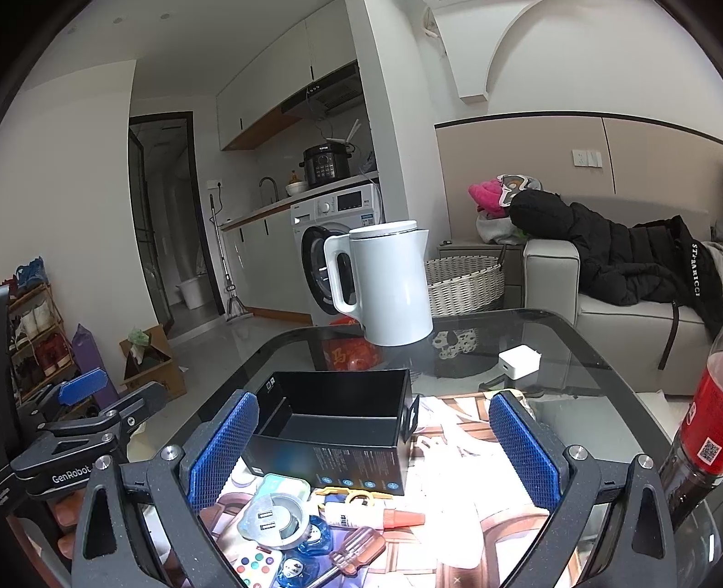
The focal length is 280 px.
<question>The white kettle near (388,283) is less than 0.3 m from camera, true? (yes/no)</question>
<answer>no</answer>
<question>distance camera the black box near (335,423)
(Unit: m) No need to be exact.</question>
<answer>0.3</answer>
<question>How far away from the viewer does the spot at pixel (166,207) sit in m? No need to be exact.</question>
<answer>3.0</answer>
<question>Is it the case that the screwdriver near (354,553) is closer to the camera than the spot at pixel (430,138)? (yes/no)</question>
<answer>yes</answer>
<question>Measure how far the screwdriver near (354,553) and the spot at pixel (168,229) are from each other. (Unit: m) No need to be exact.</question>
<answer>4.1</answer>
